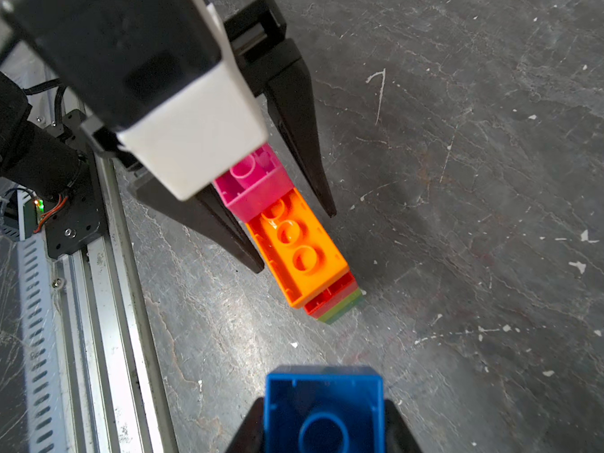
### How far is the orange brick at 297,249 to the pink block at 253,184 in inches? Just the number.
1.4

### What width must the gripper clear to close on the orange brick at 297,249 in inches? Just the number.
1.3

